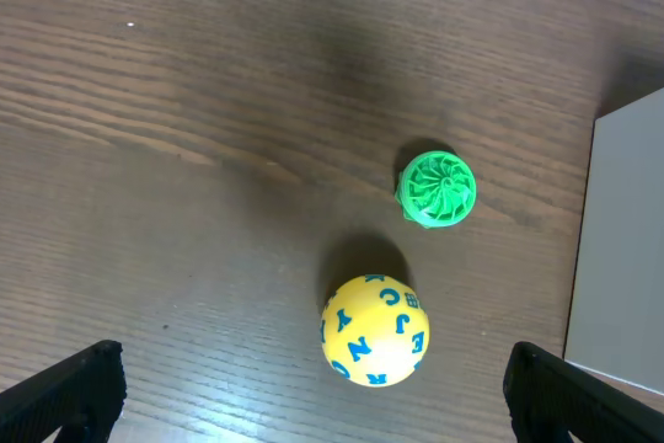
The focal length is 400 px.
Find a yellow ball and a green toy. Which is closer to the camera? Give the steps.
Yellow ball: pixel (376, 331), depth ~ 21.7 cm
Green toy: pixel (437, 188), depth ~ 26.3 cm
Compare the depths: 21.7 < 26.3
Answer: yellow ball
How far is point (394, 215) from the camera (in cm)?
29.0
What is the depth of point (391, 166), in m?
0.29
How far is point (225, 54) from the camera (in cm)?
29.7
